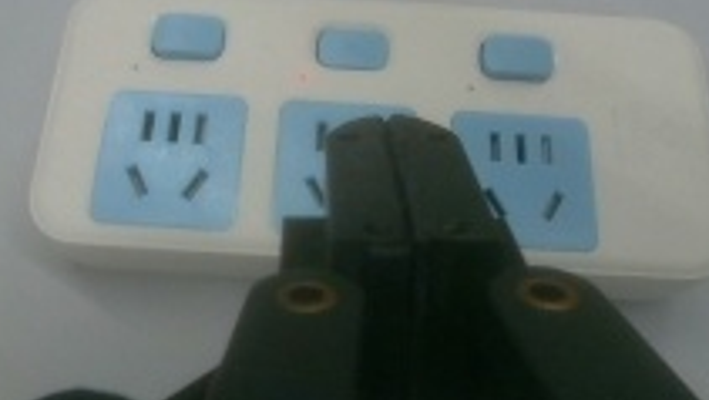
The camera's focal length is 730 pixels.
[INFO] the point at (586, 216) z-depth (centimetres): 17
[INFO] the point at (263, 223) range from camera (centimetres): 17
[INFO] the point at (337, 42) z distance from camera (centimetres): 18
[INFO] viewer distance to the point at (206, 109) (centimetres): 18
